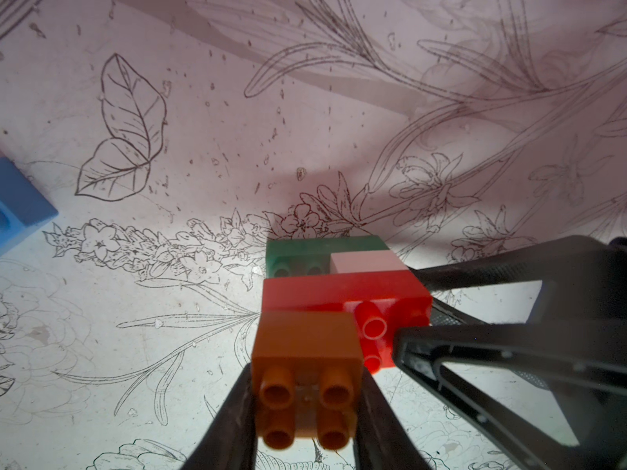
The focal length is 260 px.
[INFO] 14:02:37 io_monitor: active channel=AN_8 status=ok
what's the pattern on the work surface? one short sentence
It has dark line drawings of flowers and leaves on a pale background.
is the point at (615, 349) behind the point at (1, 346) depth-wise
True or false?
false
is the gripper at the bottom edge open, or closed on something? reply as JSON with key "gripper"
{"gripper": "closed"}
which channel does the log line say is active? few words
Channel AN_8
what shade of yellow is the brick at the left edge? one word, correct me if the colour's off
Blue
